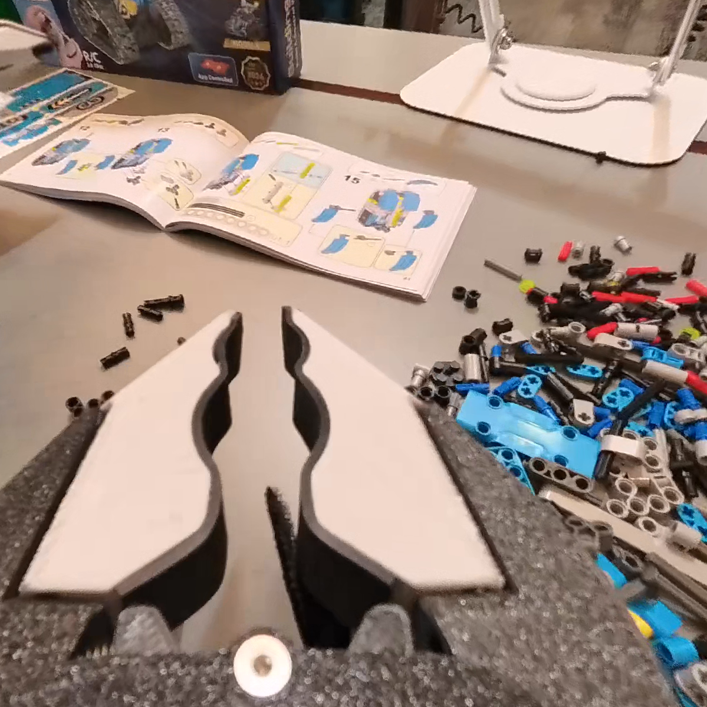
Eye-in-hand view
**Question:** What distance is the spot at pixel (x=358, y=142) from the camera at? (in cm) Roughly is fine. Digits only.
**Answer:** 41

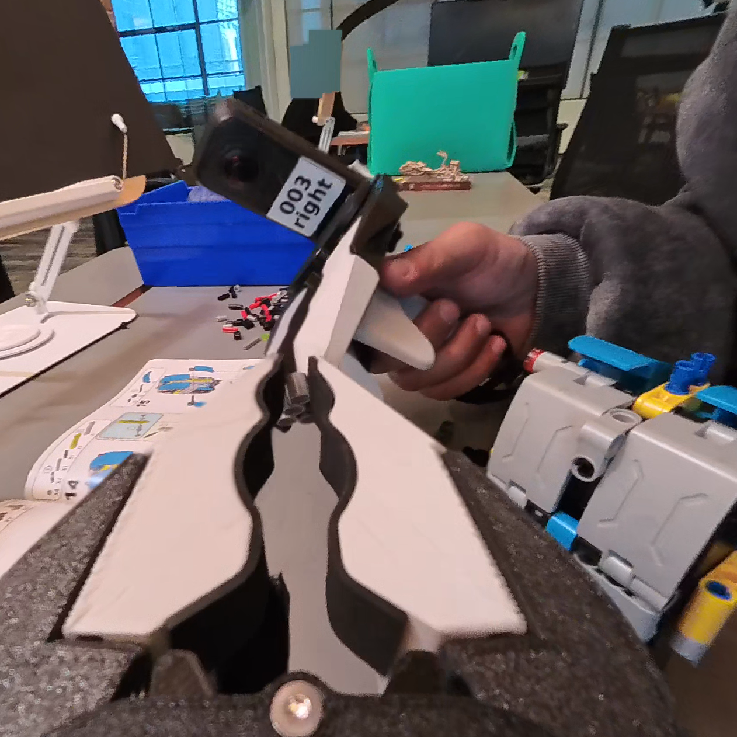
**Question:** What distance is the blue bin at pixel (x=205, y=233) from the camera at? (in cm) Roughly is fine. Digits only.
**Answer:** 55

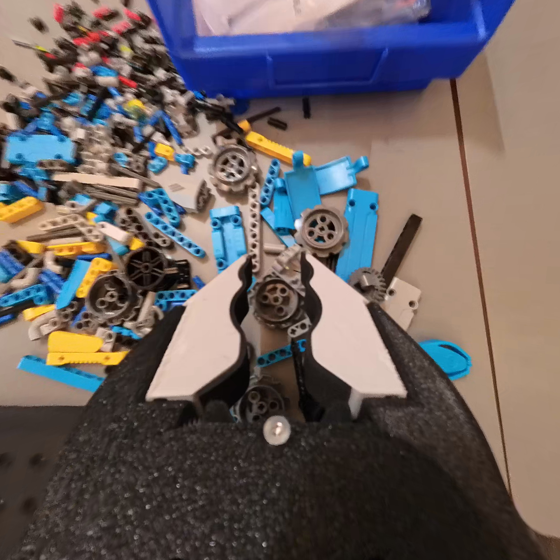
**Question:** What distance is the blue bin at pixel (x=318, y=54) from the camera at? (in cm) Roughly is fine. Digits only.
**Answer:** 15

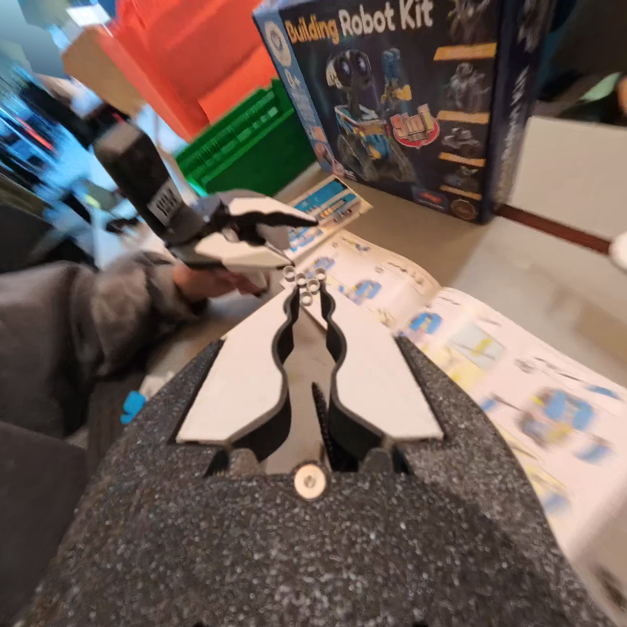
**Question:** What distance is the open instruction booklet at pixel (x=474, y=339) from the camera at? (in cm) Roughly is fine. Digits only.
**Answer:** 25

